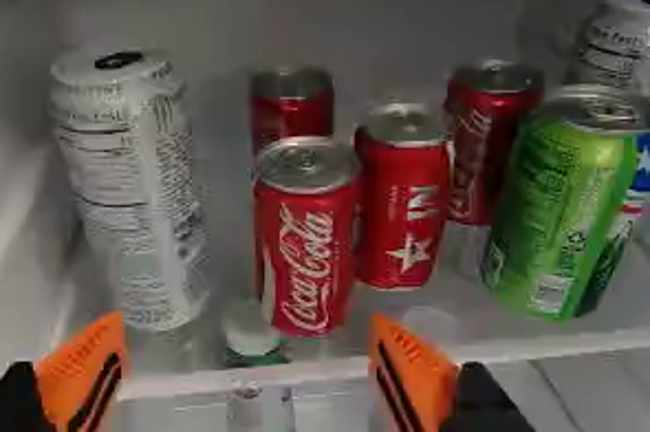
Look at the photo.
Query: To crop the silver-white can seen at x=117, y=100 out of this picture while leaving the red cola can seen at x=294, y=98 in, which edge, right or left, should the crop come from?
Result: Left.
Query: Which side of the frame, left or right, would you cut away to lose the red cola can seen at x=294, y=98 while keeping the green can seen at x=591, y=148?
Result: Left.
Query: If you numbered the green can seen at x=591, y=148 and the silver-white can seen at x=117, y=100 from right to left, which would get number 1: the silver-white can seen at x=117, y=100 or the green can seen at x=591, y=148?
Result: The green can.
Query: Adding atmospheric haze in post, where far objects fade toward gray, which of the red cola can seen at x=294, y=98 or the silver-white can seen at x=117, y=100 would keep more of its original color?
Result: The silver-white can.
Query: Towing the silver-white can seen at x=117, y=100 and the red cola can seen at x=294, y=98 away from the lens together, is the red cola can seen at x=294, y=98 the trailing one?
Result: No.
